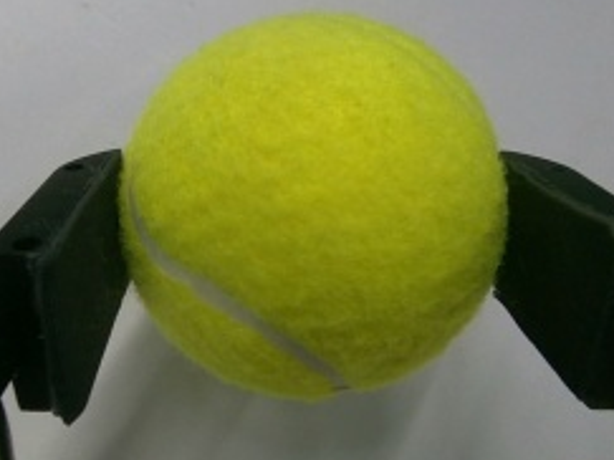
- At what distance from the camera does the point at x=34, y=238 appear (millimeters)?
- about 73 millimeters
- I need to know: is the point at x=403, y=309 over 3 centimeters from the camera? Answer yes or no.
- yes
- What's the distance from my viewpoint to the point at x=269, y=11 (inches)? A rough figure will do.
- about 8 inches
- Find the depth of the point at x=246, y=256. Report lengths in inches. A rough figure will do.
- about 3 inches
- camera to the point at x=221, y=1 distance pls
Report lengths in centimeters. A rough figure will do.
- about 19 centimeters
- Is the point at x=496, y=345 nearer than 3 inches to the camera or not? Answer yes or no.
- no
